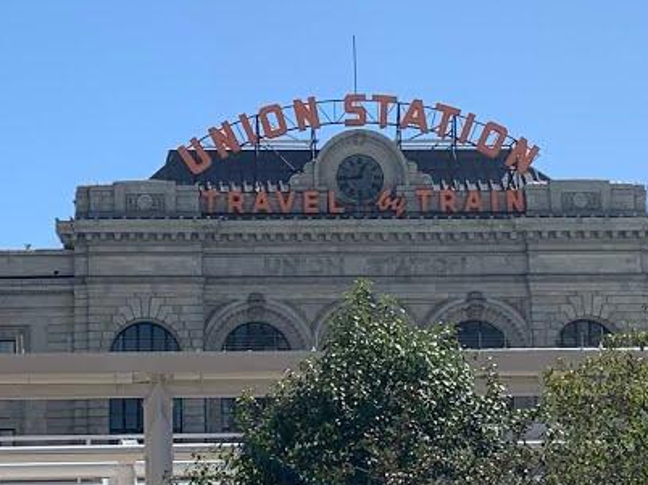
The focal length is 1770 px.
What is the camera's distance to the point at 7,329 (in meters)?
72.7

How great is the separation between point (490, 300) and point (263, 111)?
12.2m

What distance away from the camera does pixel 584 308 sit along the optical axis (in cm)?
7292

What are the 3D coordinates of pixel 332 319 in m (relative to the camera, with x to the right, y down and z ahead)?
(0.14, 1.19, 27.38)

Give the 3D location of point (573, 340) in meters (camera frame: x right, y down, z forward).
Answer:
(10.24, 4.05, 72.64)

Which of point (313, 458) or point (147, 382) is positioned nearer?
point (313, 458)

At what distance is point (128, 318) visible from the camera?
237 feet

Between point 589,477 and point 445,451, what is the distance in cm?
273

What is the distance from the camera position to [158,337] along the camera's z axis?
71768mm

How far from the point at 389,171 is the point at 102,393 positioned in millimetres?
42955

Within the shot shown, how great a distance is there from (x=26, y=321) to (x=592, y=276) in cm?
2328

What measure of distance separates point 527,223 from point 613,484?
172 ft

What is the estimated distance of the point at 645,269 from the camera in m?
73.7

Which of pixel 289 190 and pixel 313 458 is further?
pixel 289 190

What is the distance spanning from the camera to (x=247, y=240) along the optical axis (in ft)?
238

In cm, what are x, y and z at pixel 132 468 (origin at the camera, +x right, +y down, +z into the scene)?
(-393, 465, 3676)

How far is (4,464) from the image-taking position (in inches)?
1461

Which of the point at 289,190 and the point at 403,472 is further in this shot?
the point at 289,190

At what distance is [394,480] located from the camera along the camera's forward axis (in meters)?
21.9

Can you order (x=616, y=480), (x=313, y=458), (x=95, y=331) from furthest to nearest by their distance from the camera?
(x=95, y=331)
(x=313, y=458)
(x=616, y=480)

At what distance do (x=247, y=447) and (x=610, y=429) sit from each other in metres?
6.02

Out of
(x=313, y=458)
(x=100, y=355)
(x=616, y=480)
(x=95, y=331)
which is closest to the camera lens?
(x=616, y=480)

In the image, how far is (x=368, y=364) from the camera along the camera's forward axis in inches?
994
